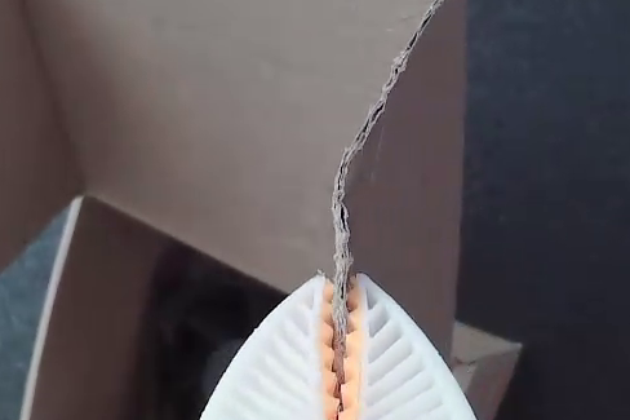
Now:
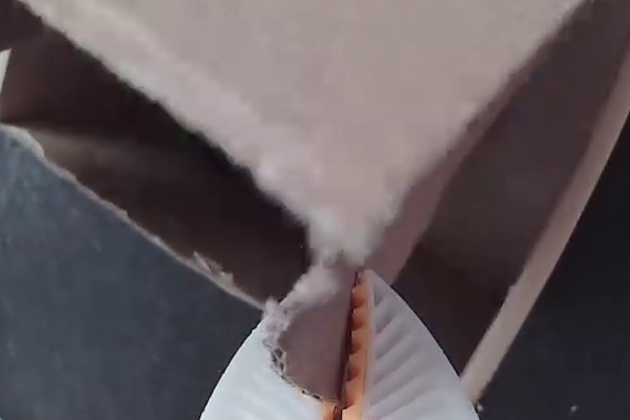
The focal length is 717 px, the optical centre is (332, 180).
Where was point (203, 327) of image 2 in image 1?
out of view
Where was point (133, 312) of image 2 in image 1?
out of view
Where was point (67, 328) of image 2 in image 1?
out of view
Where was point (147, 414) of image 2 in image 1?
out of view
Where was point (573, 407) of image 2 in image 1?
out of view
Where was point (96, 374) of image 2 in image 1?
out of view
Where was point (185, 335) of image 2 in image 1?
out of view
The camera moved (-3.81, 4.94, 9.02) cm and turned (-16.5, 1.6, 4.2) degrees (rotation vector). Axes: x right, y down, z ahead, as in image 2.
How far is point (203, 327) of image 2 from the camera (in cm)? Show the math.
Match in image 1: out of view, so can't triangulate
Estimated depth: about 29.2 cm
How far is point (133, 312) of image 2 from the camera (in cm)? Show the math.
Match in image 1: out of view, so can't triangulate
Estimated depth: about 30.8 cm
